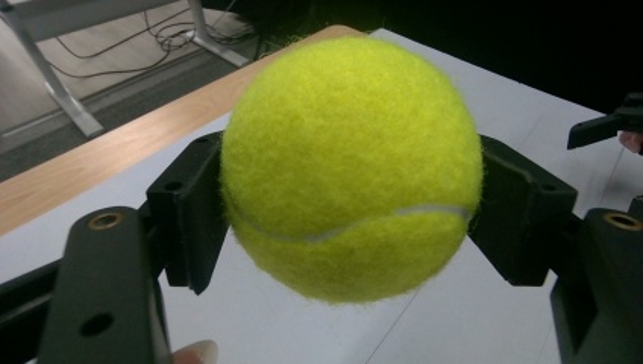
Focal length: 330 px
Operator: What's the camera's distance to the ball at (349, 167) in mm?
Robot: 69
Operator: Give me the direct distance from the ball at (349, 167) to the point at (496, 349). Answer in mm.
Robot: 247
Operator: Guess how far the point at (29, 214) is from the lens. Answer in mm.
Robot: 323
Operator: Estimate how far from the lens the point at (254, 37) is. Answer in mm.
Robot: 2020
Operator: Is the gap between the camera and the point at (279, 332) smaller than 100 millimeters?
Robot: no
